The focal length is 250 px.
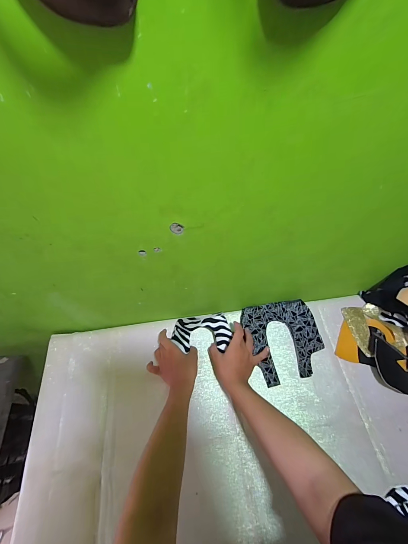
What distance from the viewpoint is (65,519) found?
449 mm

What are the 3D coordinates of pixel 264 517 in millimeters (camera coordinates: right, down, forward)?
(108, 439, 444)

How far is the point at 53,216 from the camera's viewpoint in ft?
1.059

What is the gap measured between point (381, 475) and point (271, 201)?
0.554 m

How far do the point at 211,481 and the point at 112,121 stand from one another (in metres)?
0.602

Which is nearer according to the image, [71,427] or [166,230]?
[166,230]

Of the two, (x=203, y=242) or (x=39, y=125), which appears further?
(x=203, y=242)

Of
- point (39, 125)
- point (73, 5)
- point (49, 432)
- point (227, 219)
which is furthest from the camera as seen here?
point (49, 432)

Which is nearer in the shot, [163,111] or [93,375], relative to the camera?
[163,111]

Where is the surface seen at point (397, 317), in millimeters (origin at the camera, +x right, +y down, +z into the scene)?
(452, 105, 581)

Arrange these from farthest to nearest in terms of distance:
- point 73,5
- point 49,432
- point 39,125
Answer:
point 49,432 > point 39,125 > point 73,5

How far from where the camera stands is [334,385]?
55.2cm

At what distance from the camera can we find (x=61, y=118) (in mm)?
223

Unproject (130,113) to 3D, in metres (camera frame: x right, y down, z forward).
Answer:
(-0.067, -0.144, 0.225)

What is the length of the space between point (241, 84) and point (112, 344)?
0.587m

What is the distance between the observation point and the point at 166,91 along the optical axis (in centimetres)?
21.2

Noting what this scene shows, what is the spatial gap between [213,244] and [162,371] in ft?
1.014

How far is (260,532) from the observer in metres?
0.434

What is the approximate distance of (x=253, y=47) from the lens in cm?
19.5

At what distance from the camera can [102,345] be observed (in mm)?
609

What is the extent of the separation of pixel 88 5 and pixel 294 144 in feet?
0.678

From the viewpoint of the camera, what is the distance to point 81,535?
438 mm

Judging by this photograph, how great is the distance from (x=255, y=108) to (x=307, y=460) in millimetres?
433
